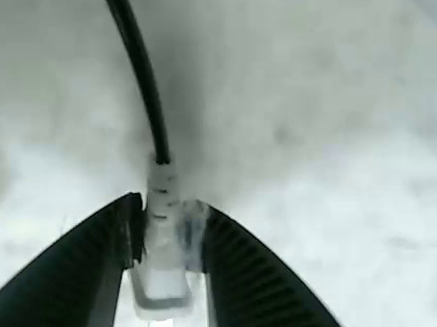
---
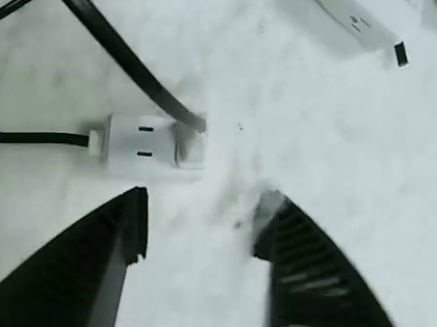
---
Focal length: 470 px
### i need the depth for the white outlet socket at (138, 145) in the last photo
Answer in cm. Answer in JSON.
{"value_cm": 22.5}

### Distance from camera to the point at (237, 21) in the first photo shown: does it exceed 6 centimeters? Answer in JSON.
{"value": true}

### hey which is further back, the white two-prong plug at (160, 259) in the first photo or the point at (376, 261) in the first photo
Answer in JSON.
{"value": "point at (376, 261) in the first photo"}

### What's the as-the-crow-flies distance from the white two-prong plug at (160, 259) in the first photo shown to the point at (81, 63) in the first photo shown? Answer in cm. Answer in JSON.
{"value_cm": 5.4}

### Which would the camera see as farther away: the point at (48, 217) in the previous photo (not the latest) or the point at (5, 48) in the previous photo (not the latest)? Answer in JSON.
{"value": "point at (48, 217) in the previous photo (not the latest)"}

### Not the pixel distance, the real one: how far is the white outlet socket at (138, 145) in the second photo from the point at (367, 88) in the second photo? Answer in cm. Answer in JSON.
{"value_cm": 13.4}

